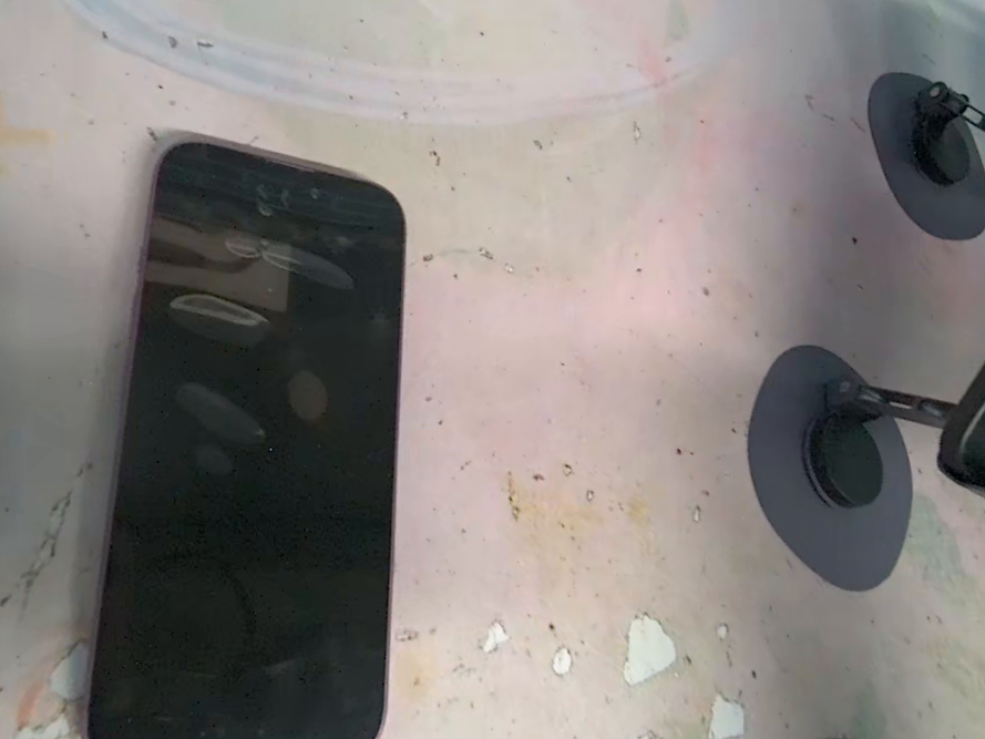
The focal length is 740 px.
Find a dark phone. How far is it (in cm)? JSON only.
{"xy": [250, 539], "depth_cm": 18.8}
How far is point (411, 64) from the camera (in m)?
0.25
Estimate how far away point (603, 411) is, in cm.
25.0
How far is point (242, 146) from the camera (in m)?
0.22
